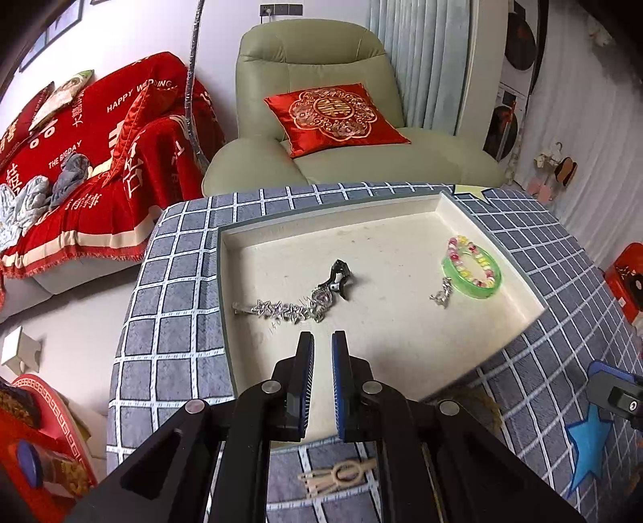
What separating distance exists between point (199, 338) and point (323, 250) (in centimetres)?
15.1

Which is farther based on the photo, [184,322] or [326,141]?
[326,141]

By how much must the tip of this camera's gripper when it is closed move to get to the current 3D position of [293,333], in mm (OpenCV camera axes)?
(-25, 12, 65)

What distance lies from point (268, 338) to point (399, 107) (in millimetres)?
1261

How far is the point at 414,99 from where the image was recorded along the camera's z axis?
949 millimetres

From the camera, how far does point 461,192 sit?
0.376 m

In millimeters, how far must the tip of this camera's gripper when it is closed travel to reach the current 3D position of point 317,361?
59

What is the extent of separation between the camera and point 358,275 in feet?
0.778

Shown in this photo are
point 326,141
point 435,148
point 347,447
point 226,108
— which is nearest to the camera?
point 347,447

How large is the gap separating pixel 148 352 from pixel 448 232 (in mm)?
362

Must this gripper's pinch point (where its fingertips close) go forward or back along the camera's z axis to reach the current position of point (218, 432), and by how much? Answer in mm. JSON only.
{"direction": "back", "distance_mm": 67}

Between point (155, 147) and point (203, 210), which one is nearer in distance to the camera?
point (203, 210)

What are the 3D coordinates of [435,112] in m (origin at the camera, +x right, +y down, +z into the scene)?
(0.517, -0.762, 0.892)

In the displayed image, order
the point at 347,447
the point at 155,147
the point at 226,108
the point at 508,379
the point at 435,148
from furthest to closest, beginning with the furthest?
the point at 226,108, the point at 435,148, the point at 155,147, the point at 508,379, the point at 347,447

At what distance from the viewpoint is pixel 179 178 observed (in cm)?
60.5

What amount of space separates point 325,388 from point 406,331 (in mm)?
82

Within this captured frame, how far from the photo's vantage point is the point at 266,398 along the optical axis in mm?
72

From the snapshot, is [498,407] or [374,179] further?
[374,179]

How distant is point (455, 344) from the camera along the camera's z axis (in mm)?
189

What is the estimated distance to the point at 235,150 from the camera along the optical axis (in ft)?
1.983

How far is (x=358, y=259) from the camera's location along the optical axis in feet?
0.827

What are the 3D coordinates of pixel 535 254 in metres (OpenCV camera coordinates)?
(0.326, -0.033, 0.279)

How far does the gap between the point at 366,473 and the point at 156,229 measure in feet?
1.231

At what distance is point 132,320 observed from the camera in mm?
189

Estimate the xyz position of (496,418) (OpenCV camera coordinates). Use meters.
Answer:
(0.141, 0.117, 0.141)

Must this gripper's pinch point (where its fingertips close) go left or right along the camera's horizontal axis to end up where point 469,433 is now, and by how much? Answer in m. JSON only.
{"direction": "right", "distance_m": 0.042}
